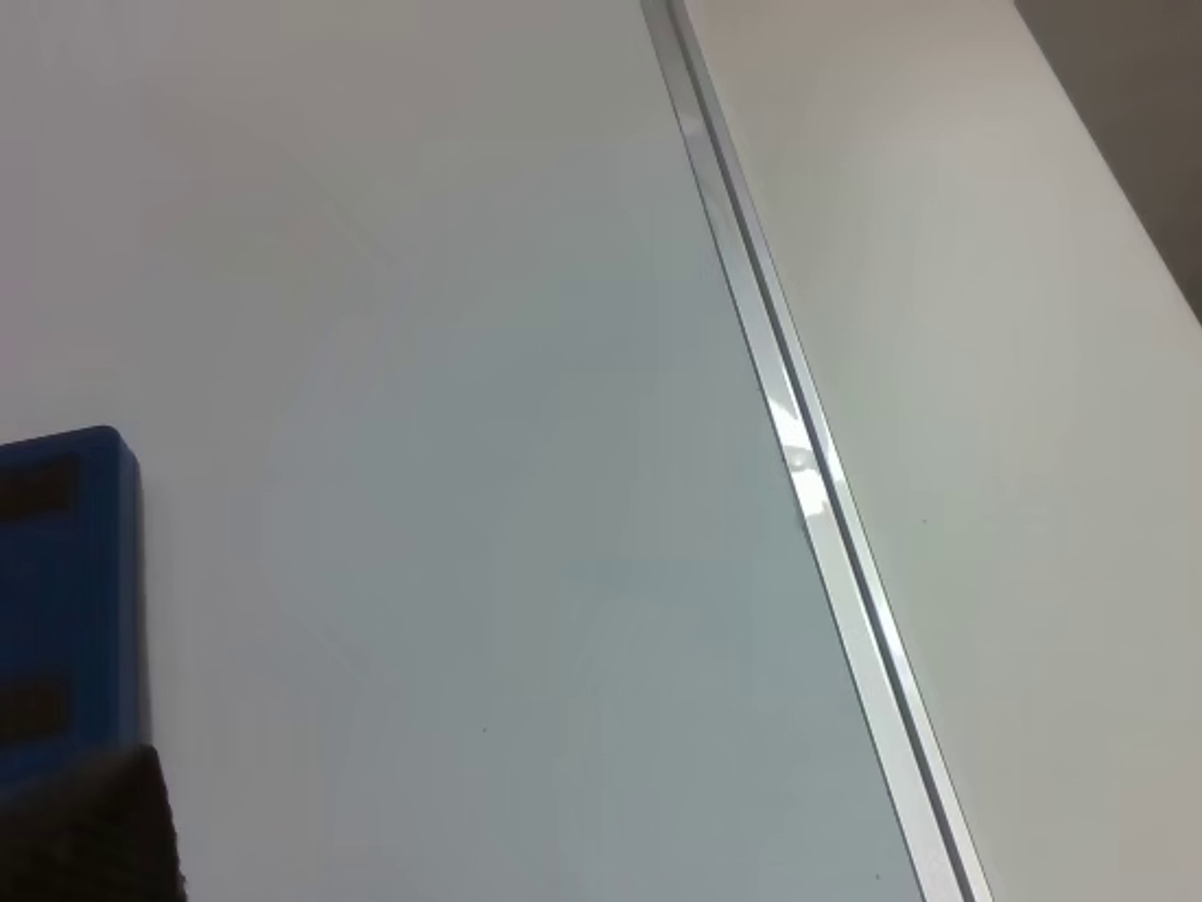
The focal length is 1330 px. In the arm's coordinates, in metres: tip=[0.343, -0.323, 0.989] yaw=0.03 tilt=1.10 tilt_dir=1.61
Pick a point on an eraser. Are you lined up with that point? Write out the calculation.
Eraser: at (64, 577)
Spot straight below the gripper: below the image
Gap right in the image ≈ -0.179 m
Gap up in the image ≈ 0.183 m
Image right, in the arm's axes = (cos(yaw), sin(yaw)) = (cos(0.03), sin(0.03)) = (1.000, 0.030)
Image up, in the arm's axes = (-sin(yaw), cos(yaw)) = (-0.030, 1.000)
Move = gap right * image right + gap up * image up = -0.179 * (1.000, 0.030) + 0.183 * (-0.030, 1.000) = (-0.184, 0.178) m
Goal = tip + move = (0.343, -0.323) + (-0.184, 0.178) = (0.159, -0.145) m
Distance to move = sqrt((-0.184)^2 + 0.178^2) = 0.256 m
Lined up (within 0.02 m)? 0.256 >= 0.02, so no
